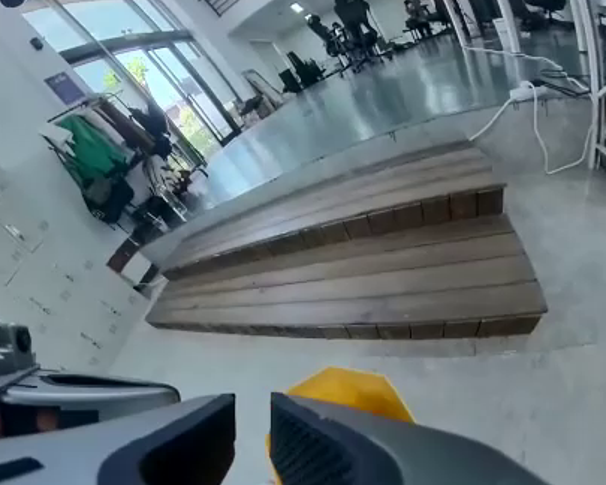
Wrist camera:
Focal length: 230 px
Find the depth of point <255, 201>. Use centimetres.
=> It's about 127.6 cm away.
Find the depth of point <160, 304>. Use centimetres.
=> It's about 123.0 cm away.
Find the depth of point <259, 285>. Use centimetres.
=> It's about 90.8 cm away.
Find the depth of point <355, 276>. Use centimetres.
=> It's about 72.8 cm away.
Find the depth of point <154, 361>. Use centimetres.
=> It's about 99.0 cm away.
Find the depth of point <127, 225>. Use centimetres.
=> It's about 194.2 cm away.
